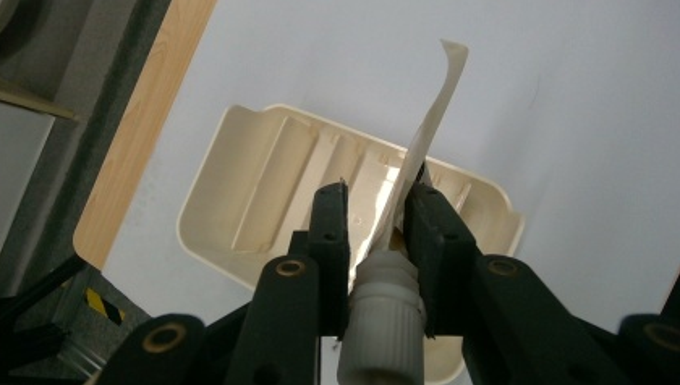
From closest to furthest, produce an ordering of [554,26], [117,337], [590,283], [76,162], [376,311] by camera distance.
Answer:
[376,311] → [590,283] → [554,26] → [117,337] → [76,162]

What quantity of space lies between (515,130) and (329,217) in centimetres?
26.6

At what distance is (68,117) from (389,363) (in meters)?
1.493

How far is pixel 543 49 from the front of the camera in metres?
0.300

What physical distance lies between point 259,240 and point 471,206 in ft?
0.626

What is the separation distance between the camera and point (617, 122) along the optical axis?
28.0 cm

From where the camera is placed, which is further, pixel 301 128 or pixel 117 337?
pixel 117 337

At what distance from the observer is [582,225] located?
0.280 metres

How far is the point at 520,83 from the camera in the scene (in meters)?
0.303

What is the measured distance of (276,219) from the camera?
0.336 m

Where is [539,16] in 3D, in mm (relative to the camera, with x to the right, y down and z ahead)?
(173, -152, 303)

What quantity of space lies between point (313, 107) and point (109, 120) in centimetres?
113.1

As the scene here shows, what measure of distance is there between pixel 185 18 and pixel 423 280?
0.467 metres

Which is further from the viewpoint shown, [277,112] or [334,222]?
[277,112]

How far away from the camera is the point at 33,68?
4.242ft

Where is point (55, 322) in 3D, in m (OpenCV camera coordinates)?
(-0.942, 0.433, 1.151)

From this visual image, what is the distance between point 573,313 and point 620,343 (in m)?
0.264

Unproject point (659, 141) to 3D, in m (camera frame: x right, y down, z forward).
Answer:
(0.247, -0.039, 0.270)

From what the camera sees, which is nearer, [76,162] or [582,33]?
[582,33]

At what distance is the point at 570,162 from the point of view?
0.286m

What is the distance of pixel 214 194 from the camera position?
0.297 m

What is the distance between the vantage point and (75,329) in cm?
113.0

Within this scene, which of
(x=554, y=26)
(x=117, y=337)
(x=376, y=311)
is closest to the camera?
(x=376, y=311)
